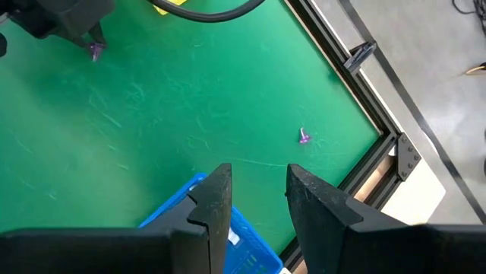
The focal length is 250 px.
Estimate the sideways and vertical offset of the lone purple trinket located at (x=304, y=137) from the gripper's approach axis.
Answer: right 8.2 centimetres, then down 7.9 centimetres
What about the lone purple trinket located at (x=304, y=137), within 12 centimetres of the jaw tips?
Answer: no
